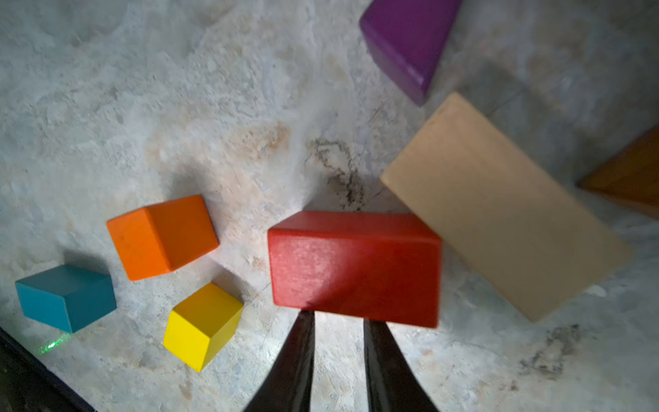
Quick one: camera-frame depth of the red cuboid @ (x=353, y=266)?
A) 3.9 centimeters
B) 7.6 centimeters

B)

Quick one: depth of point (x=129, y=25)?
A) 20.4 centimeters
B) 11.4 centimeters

B)

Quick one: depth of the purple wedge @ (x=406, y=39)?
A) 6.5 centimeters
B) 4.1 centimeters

A)

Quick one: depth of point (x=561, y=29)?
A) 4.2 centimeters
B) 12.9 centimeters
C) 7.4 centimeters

C)

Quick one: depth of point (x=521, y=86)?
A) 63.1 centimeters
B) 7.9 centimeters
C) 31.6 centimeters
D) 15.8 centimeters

B)

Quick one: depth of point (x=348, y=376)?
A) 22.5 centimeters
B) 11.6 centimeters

B)

